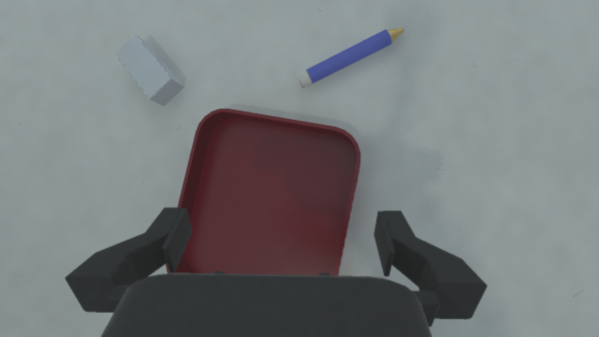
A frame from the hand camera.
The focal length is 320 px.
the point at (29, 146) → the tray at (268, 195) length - 27 centimetres
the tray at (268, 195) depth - 28 centimetres
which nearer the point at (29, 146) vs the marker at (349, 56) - the marker at (349, 56)
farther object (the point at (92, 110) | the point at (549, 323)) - the point at (92, 110)
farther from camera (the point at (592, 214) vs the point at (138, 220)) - the point at (138, 220)
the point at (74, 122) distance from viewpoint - 33 centimetres
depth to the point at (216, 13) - 31 centimetres
